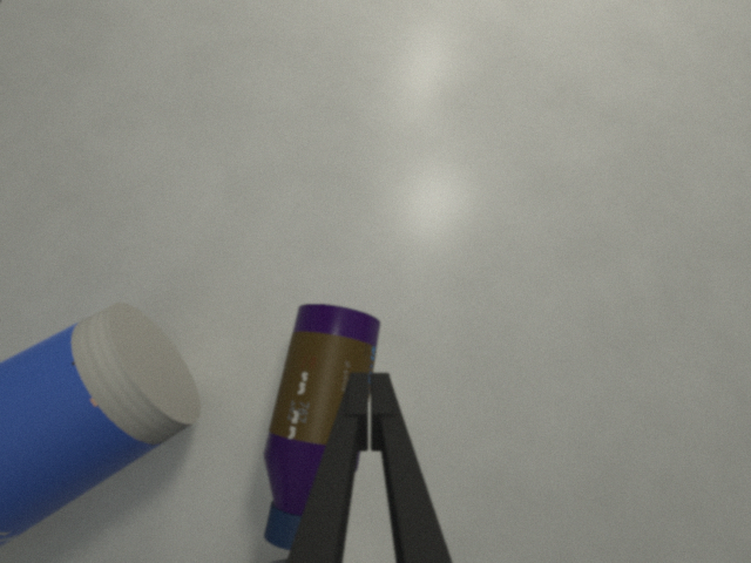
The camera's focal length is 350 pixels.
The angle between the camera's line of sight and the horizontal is 70°.
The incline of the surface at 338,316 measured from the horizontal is 1°.
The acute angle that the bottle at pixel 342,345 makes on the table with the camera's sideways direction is 81°.
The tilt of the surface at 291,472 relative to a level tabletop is 31°.
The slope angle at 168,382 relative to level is 90°.
